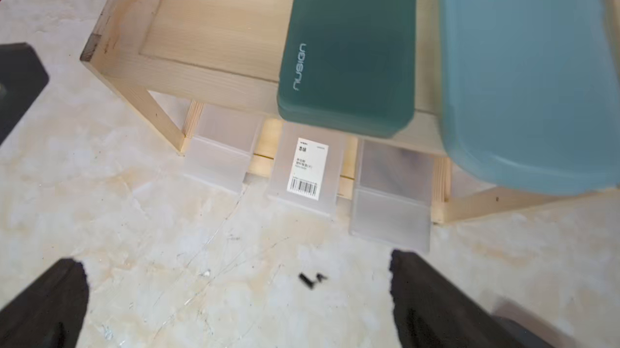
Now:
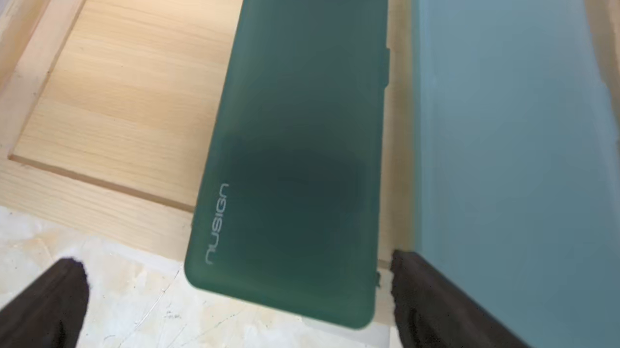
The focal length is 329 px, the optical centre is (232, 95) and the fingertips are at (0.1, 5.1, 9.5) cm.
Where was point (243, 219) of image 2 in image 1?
[316, 70]
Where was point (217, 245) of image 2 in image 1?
[300, 79]
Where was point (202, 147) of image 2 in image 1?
[279, 42]
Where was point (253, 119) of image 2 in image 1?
[318, 10]
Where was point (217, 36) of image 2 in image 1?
out of view
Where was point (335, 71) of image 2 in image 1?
out of view
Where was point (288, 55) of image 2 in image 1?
out of view
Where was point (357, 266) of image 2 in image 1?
[399, 94]
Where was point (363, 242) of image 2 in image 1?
[403, 81]
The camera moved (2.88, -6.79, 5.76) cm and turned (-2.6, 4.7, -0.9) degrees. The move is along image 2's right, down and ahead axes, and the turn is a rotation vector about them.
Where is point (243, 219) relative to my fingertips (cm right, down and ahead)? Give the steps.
Match in image 1: (316, 70)
Lens distortion: small
Corrected for the turn = (316, 70) rotated by (2.6, -4.7, 0.9) degrees = (289, 57)
Disparity in y = 57 - 219 = -162 px
Pixels from centre = 57 - 95 = -38 px
Depth = (focal length * move down - pixels from centre * move ahead) / disparity = (329 * (-6.79) - (-38) * 5.76) / (-162) = (-2233.91 - (-218.88)) / (-162) = -2015.03 / (-162) = 12.4 cm
Right of the camera ≈ 0.4 cm
Down from the camera ≈ 4.4 cm
From the fingertips = (right, down, depth) - fingertips = (0.4, 4.4, 12.4) - (0.1, 5.1, 9.5) = (0.3, -0.7, 2.9) cm
Would closing now pinch that exact spot? no
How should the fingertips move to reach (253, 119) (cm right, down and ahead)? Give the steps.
Match in image 1: (318, 10)
Lens distortion: small
Corrected for the turn = (318, 10) rotated by (2.6, -4.7, 0.9) degrees = (292, -3)
Disparity in y = -3 - 119 = -122 px
Pixels from centre = -3 - 95 = -98 px
Depth = (focal length * move down - pixels from centre * move ahead) / disparity = (329 * (-6.79) - (-98) * 5.76) / (-122) = (-2233.91 - (-564.48)) / (-122) = -1669.43 / (-122) = 13.7 cm
Right of the camera = (x - centre x) * depth / focal length = (253 - 232) * 13.7 / 329 = 0.9 cm
Down from the camera = (y - centre y) * depth / focal length = (119 - 95) * 13.7 / 329 = 1.0 cm
From the fingertips = (right, down, depth) - fingertips = (0.9, 1.0, 13.7) - (0.1, 5.1, 9.5) = (0.8, -4.1, 4.2) cm
Would closing now pinch that exact spot? no
